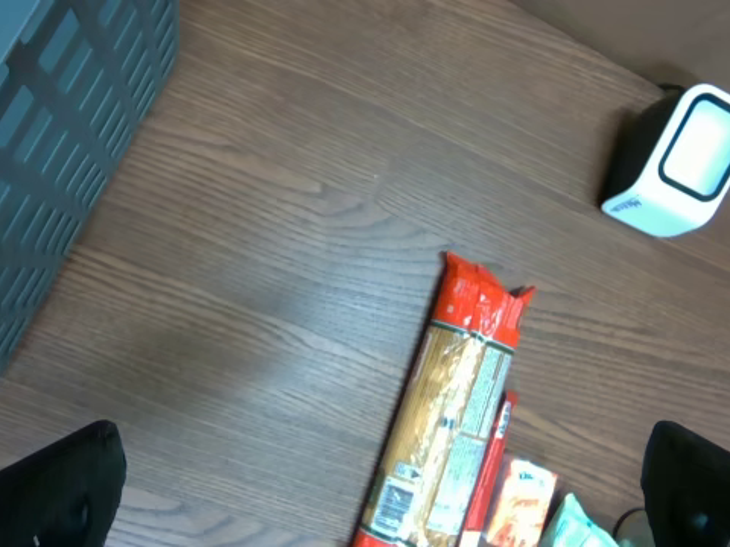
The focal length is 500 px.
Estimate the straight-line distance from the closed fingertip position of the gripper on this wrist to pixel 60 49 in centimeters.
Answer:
20.8

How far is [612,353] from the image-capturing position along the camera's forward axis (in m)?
0.494

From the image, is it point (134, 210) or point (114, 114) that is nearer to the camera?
point (114, 114)

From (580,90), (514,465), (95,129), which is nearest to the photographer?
(95,129)

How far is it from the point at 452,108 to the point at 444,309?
0.194 meters

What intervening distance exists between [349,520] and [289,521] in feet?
0.165

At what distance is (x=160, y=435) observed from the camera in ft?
1.285

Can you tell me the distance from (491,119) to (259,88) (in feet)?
0.726

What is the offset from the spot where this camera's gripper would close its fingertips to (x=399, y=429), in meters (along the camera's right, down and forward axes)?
(0.028, 0.098, 0.322)

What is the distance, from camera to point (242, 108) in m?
0.423

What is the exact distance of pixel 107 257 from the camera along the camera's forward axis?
1.281ft

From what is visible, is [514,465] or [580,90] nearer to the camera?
[514,465]

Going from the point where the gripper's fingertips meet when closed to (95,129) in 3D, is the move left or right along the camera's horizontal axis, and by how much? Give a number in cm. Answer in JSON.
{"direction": "left", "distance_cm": 15.7}

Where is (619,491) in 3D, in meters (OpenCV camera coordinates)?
(0.256, 0.219, 0.486)

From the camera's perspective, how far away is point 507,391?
46.1 cm

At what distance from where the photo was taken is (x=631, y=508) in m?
0.488

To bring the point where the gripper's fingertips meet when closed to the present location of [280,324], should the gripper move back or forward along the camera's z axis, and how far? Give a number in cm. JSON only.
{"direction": "forward", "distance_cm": 32.3}

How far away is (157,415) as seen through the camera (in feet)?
1.286

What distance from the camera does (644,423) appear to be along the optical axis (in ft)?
1.633

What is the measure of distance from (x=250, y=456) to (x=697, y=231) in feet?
1.686

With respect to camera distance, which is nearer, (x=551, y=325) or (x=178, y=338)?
(x=178, y=338)

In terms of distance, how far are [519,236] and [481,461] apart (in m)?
0.212

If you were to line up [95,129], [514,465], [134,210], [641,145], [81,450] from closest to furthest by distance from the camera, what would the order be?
[81,450] < [95,129] < [134,210] < [514,465] < [641,145]

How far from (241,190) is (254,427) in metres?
0.197

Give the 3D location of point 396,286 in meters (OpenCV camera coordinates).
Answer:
(0.028, 0.012, 0.444)

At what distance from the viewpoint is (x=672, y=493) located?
0.078m

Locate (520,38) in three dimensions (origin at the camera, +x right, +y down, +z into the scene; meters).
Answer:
(0.158, -0.238, 0.493)
